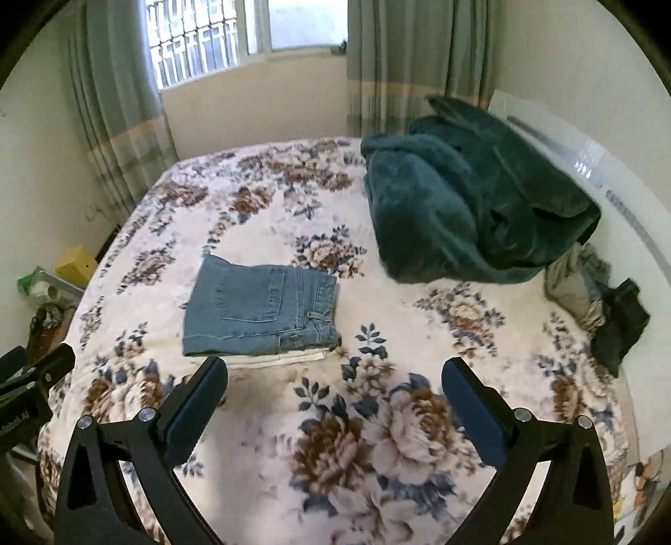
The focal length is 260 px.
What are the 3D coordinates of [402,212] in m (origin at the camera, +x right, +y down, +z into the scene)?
(0.111, -0.116, 0.399)

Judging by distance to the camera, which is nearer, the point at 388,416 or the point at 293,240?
the point at 388,416

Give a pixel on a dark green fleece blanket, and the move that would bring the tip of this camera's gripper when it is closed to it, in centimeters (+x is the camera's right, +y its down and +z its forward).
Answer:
[474, 196], offset (24.7, -19.0, 26.2)

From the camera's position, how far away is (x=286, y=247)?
20.54 inches

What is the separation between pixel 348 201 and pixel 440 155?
256mm

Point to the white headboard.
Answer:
(620, 201)

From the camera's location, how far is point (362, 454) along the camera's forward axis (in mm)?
280

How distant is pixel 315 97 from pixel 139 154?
0.90 metres

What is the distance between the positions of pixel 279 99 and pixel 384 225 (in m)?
0.88

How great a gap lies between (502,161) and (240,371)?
0.60 meters

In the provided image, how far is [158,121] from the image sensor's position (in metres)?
0.83

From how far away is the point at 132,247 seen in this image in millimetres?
554

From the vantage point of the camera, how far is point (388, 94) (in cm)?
81.3

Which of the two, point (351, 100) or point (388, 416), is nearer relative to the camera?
point (388, 416)

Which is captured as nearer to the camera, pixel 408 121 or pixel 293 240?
pixel 293 240

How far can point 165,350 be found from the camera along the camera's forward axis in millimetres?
363

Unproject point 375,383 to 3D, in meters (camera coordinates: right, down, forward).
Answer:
(0.059, 0.141, 0.344)

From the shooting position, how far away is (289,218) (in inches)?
23.00

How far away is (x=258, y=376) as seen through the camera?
342mm
